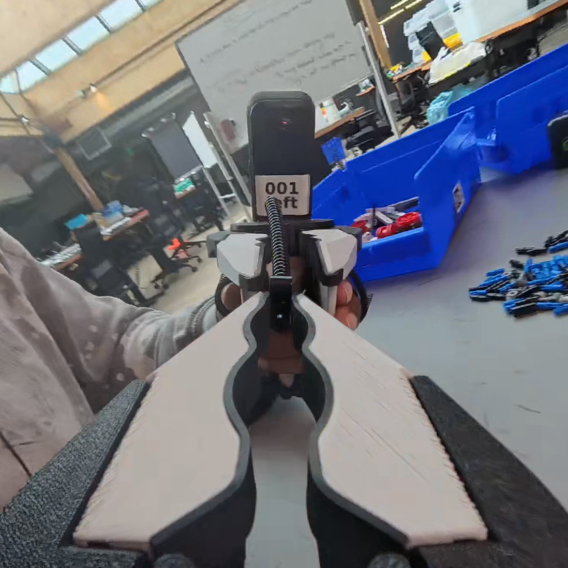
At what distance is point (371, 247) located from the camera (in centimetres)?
47.0

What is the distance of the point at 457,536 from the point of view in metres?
0.059

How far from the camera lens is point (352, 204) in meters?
0.725

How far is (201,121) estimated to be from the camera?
4905 millimetres

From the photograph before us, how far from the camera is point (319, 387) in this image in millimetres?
97

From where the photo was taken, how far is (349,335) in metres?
0.110

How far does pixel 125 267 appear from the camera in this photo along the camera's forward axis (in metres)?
4.732

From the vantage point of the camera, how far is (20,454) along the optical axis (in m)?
0.253

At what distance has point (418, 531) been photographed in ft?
0.195
